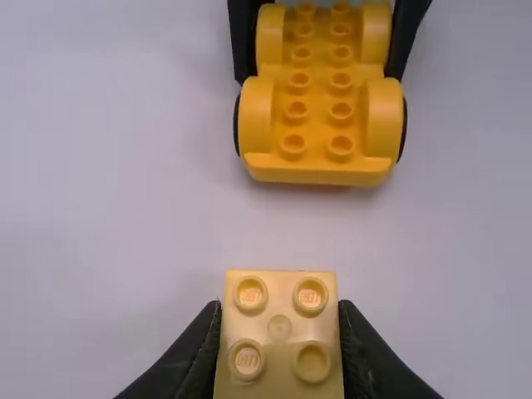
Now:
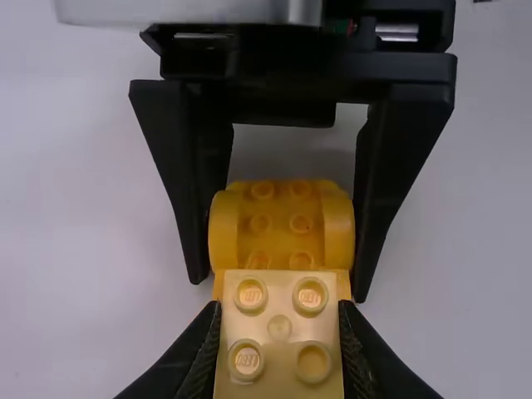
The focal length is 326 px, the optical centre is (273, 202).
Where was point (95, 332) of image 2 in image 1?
[139, 124]
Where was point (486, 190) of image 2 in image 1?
[511, 48]
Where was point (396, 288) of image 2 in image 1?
[413, 111]
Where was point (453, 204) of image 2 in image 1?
[476, 57]
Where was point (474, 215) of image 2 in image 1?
[495, 66]
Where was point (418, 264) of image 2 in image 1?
[436, 96]
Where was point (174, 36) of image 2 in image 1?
out of view
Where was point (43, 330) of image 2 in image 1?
[95, 120]
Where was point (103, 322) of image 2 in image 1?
[147, 118]
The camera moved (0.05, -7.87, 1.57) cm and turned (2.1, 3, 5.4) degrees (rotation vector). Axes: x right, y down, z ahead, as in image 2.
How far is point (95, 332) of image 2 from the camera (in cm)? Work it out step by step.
Match in image 1: (139, 124)
Lens distortion: small
With the camera's turn undone = (139, 124) rotated by (-2.1, -3, -5.4) degrees = (113, 149)
Shift in y = 149 − 332 = -183 px
Pixels from centre = 149 − 202 = -53 px
Depth = (focal length × move down − pixels from centre × move ahead) / shift = (326 × (-7.87) − (-53) × 1.57) / (-183) = (-2565.62 − (-83.21)) / (-183) = -2482.41 / (-183) = 13.6 cm
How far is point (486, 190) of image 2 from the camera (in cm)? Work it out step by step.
Match in image 1: (511, 48)
Lens distortion: small
With the camera's turn undone = (511, 48) rotated by (-2.1, -3, -5.4) degrees = (468, 48)
Shift in y = 48 − 190 = -142 px
Pixels from centre = 48 − 202 = -154 px
Depth = (focal length × move down − pixels from centre × move ahead) / shift = (326 × (-7.87) − (-154) × 1.57) / (-142) = (-2565.62 − (-241.78)) / (-142) = -2323.84 / (-142) = 16.4 cm
